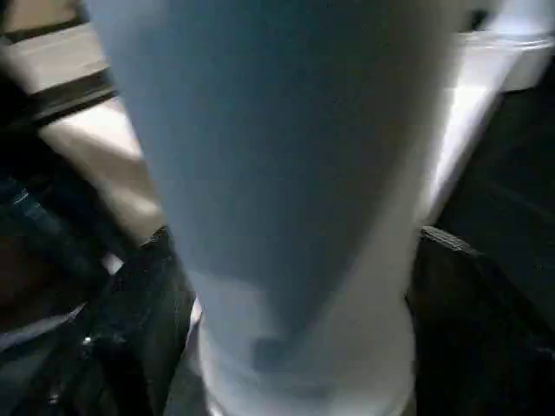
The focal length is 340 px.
the surface at (270, 404) camera distance (millimeters): 75
distance between the surface at (270, 404) and the surface at (278, 400) (millimeters): 2
the surface at (278, 400) depth (millimeters): 75
